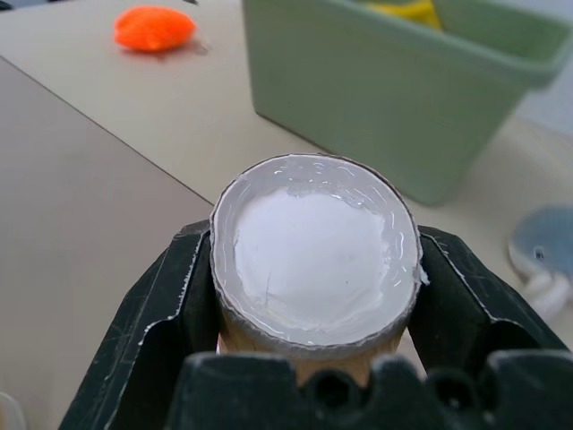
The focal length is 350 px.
> Give me the range from the camera to the surface at 314,334.
~6.7 centimeters
> I'd like the distance from the camera to the surface at 364,272.
~7.8 centimeters
> Estimate how far from the lens the surface at 400,236 is.
~8.0 centimeters
> how far is the surface at 400,236 from the surface at 364,272 in real life
~1.2 centimeters
